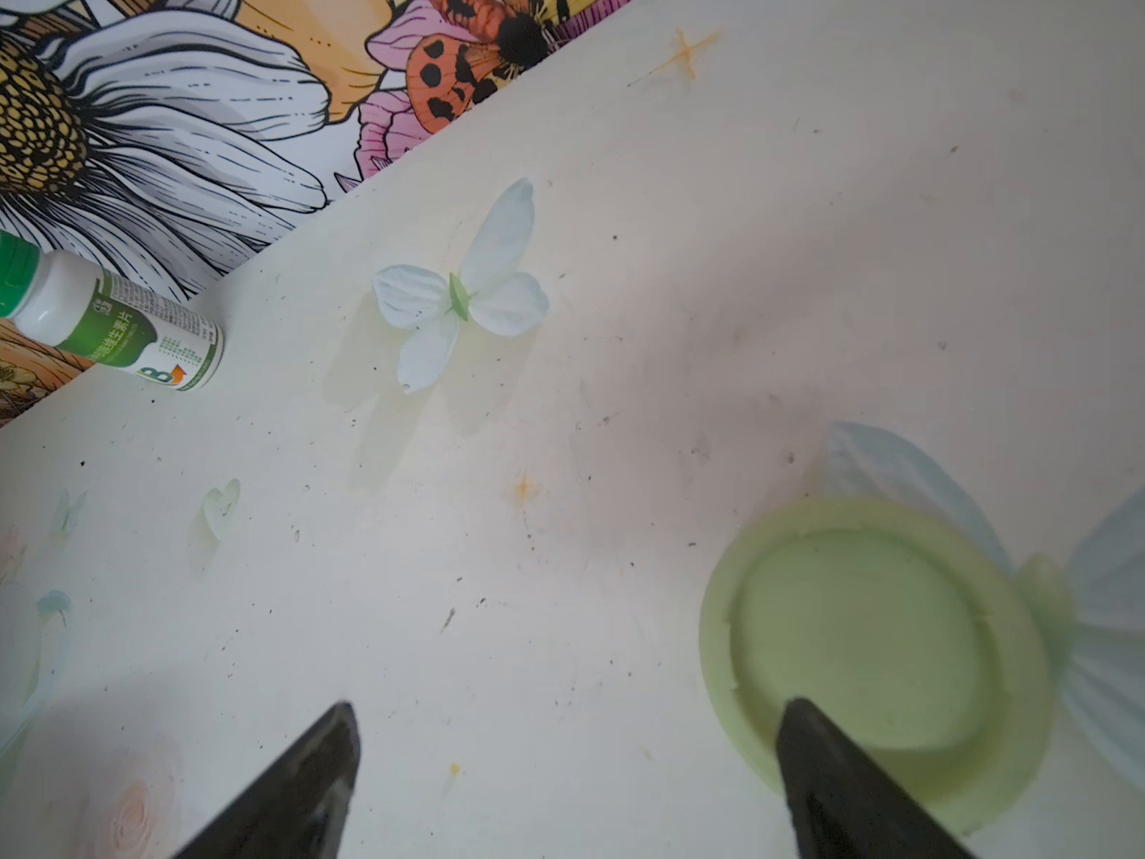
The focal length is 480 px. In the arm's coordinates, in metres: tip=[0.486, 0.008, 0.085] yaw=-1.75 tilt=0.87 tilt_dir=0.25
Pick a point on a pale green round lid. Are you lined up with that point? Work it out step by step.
Pale green round lid: at (861, 614)
Where the gripper would land if lowered straight down: (672, 677)
Error right in the picture ≈ 0.056 m
Error up in the picture ≈ 0.019 m
Picture right, in the arm's axes = (cos(yaw), sin(yaw)) = (cos(-1.75), sin(-1.75)) = (-0.178, -0.984)
Picture up, in the arm's axes = (-sin(yaw), cos(yaw)) = (0.984, -0.178)
Move = error right × picture right + error up × picture up = 0.056 × (-0.178, -0.984) + 0.019 × (0.984, -0.178) = (0.009, -0.058) m
Target = tip + move = (0.486, 0.008) + (0.009, -0.058) = (0.495, -0.050) m
Length of the move = √(0.009² + (-0.058)²) = 0.059 m
Lined up (within 0.02 m)? 0.059 ≥ 0.02, so no
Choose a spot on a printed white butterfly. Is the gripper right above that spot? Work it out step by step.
Printed white butterfly: at (496, 296)
Where the gripper would land if lowered straight down: (672, 677)
Error right in the picture ≈ -0.078 m
Error up in the picture ≈ 0.155 m
Picture right, in the arm's axes = (cos(yaw), sin(yaw)) = (cos(-1.75), sin(-1.75)) = (-0.178, -0.984)
Picture up, in the arm's axes = (-sin(yaw), cos(yaw)) = (0.984, -0.178)
Move = error right × picture right + error up × picture up = -0.078 × (-0.178, -0.984) + 0.155 × (0.984, -0.178) = (0.166, 0.049) m
Target = tip + move = (0.486, 0.008) + (0.166, 0.049) = (0.652, 0.057) m
Length of the move = √(0.166² + 0.049²) = 0.173 m
Lined up (within 0.02 m)? 0.173 ≥ 0.02, so no
